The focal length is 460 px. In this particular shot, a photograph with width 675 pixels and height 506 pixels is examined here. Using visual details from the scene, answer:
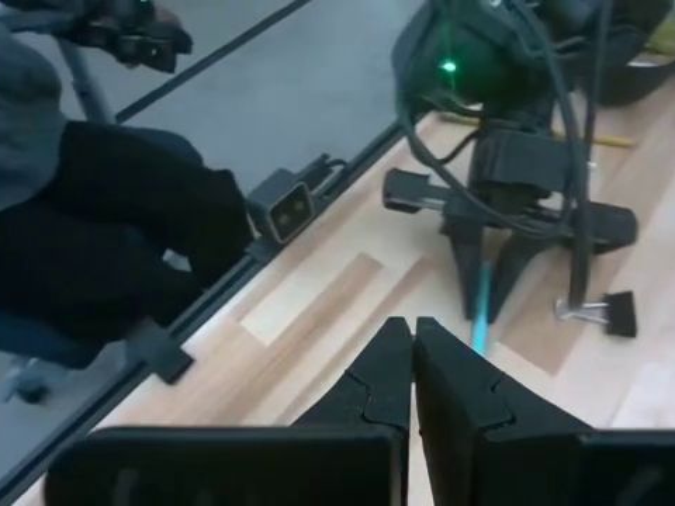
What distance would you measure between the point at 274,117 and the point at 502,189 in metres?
1.611

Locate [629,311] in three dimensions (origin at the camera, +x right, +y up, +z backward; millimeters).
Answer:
(214, -43, -319)

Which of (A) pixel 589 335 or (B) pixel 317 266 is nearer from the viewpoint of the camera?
(A) pixel 589 335

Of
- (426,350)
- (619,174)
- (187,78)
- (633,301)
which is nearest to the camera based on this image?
(426,350)

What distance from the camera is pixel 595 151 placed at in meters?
0.423

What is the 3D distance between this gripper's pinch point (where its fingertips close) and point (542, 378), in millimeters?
250

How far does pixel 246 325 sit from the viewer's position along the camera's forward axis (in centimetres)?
36.3

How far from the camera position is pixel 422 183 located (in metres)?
0.339

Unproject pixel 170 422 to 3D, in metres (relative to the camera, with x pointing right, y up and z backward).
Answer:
(-0.117, -0.119, -0.328)

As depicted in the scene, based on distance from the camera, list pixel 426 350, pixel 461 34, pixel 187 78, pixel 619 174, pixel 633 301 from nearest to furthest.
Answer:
1. pixel 426 350
2. pixel 461 34
3. pixel 633 301
4. pixel 619 174
5. pixel 187 78

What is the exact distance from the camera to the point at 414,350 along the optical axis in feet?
0.286

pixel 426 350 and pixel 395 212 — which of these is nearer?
pixel 426 350

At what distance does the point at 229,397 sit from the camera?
0.333m

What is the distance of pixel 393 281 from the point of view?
36.9 centimetres

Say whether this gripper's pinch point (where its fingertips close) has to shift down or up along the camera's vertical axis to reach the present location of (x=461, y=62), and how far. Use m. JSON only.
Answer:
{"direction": "up", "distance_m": 0.149}

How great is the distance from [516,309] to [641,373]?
9.4 cm

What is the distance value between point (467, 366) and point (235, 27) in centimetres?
245.8

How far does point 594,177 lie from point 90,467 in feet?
1.496

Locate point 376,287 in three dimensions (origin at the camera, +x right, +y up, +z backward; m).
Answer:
(0.032, -0.028, -0.369)

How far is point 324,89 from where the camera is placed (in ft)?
6.134

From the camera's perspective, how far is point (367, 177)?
17.13 inches

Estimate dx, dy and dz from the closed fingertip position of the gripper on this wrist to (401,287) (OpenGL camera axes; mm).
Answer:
(34, -8, -258)

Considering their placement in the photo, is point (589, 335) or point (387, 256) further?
point (387, 256)

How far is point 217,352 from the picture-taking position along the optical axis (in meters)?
0.354

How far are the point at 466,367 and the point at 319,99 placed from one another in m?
1.868

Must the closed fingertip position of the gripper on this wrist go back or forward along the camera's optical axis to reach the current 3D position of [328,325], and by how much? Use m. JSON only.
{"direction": "forward", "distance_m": 0.247}
